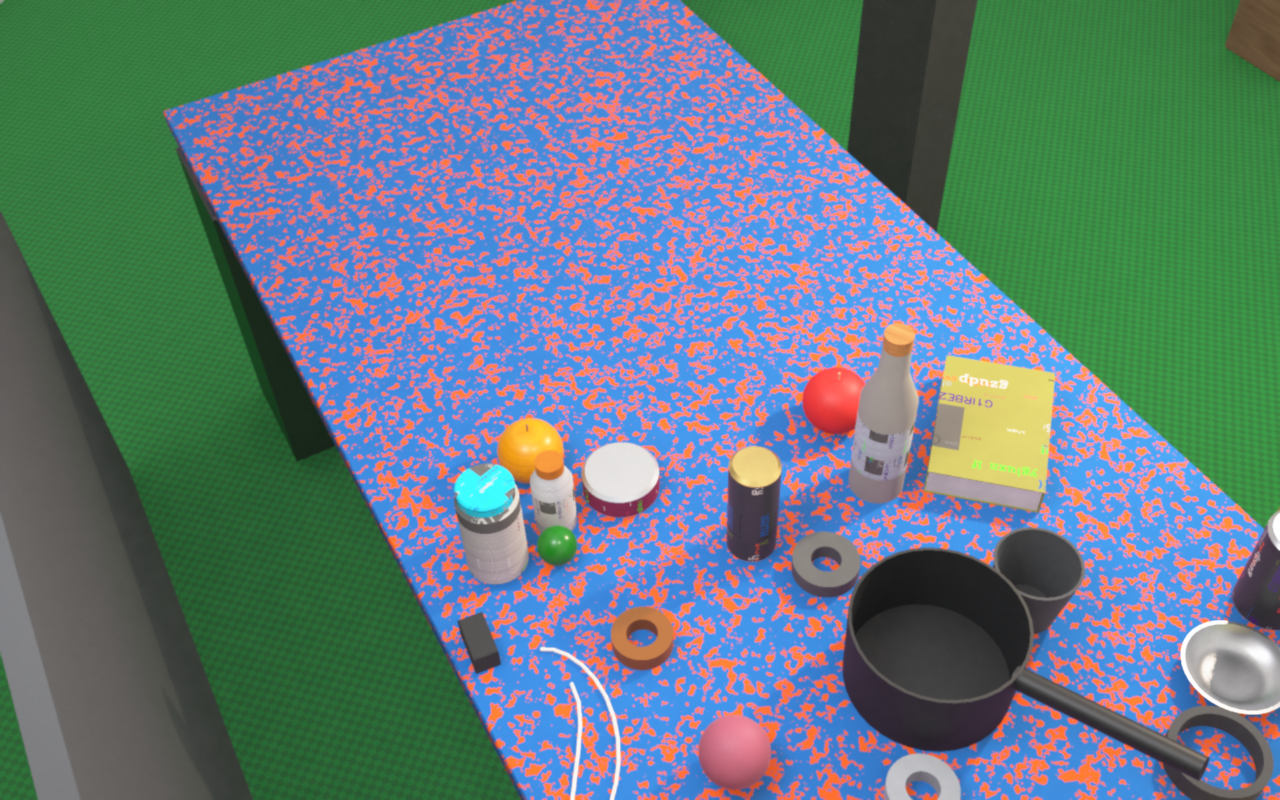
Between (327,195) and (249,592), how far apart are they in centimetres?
75.9

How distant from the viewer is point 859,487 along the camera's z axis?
1436 mm

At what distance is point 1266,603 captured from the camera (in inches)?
50.80

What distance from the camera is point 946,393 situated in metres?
1.50

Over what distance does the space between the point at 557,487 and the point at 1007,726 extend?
501mm

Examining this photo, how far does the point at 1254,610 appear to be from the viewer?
1.31 meters

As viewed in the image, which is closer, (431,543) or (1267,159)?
(431,543)

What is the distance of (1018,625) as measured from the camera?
49.39 inches

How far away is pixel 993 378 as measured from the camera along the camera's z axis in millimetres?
1513

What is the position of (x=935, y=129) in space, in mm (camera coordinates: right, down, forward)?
(548, -501, 2445)

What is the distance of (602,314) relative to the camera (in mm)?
1656

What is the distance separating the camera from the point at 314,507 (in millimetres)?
2345

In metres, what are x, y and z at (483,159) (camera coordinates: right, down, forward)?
(-0.223, -0.343, 1.878)

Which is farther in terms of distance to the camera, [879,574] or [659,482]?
[659,482]

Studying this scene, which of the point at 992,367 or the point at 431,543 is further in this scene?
the point at 992,367

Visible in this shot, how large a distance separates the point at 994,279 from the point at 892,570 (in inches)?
60.26

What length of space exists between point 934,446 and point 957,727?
13.71 inches
